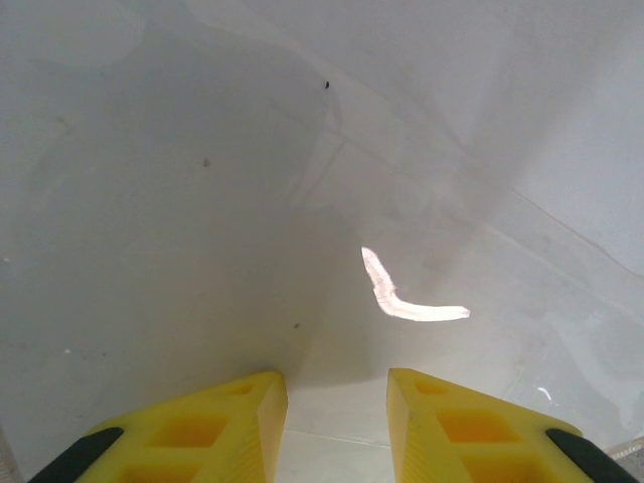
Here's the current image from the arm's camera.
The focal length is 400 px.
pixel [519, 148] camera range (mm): 90
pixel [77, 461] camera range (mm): 55
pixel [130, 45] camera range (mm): 62
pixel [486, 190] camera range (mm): 91
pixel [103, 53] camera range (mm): 61
